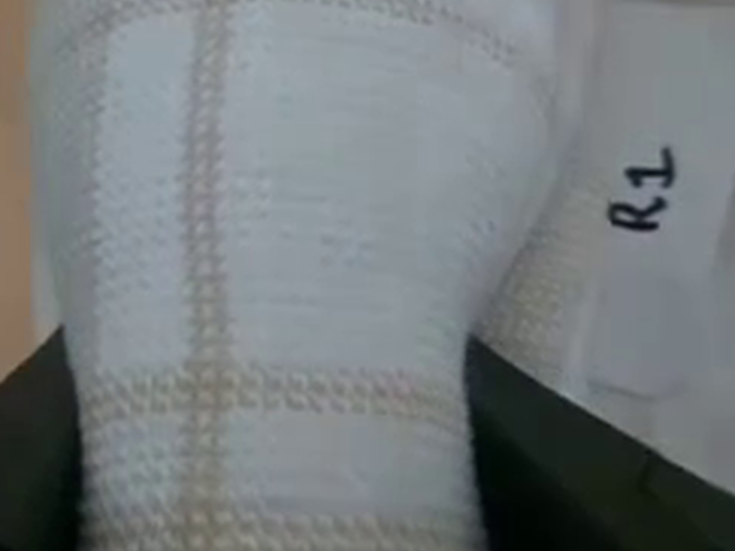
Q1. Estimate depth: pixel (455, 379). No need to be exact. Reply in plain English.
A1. I'd estimate 9 cm.

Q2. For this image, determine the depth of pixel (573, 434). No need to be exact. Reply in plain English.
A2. It's about 8 cm away.

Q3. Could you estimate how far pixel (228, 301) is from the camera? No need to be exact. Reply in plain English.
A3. Maybe 8 cm.

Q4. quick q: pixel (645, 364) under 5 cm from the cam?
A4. no

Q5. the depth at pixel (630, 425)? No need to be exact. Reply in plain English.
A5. It's roughly 14 cm from the lens.

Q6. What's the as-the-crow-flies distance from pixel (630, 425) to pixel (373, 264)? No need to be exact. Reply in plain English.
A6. roughly 6 cm

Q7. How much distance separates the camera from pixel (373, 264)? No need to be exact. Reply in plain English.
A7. Pixel (373, 264) sits about 9 cm away.

